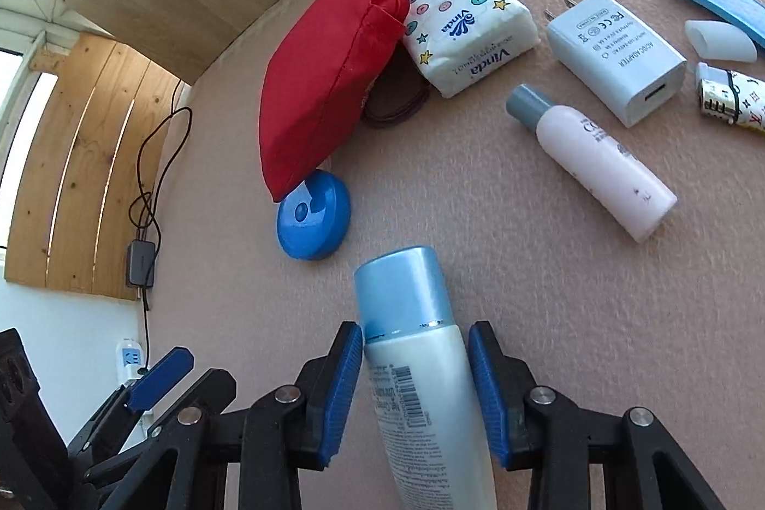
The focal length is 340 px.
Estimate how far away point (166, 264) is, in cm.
34.1
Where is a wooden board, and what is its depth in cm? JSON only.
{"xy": [155, 90], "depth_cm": 43.6}
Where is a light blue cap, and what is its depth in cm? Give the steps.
Pixel: (401, 292)
Edges: (391, 252), (409, 332)
Span in the image = √((409 - 391)² + (332 - 252)²) = 82 px
True span ≈ 2.8 cm
Distance = focal length × true span / span in the image = 340 × 2.8 / 82 = 11.6 cm
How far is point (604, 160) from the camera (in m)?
0.091
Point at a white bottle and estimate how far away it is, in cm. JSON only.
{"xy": [596, 159], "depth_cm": 9.3}
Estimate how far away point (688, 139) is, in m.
0.089
